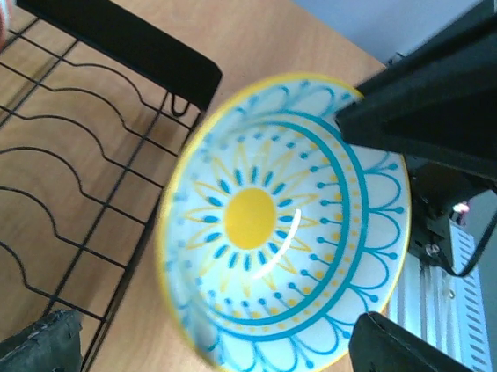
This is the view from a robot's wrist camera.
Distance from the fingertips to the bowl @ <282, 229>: 9 centimetres.
